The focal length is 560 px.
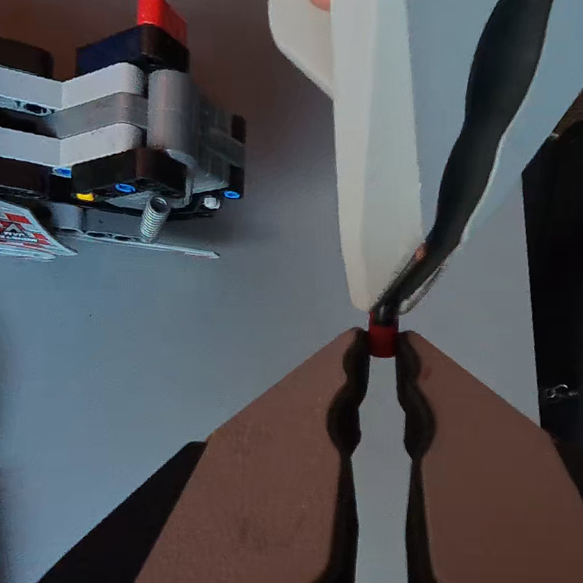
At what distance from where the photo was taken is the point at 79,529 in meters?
0.220

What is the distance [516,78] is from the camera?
116 millimetres

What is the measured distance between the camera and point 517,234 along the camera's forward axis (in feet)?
0.888

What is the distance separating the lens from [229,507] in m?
0.081

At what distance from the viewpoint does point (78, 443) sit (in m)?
0.226

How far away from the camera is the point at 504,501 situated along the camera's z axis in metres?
0.075

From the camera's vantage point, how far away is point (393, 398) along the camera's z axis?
0.247 m

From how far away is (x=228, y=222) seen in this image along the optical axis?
0.251m

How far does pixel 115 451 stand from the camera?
0.227m
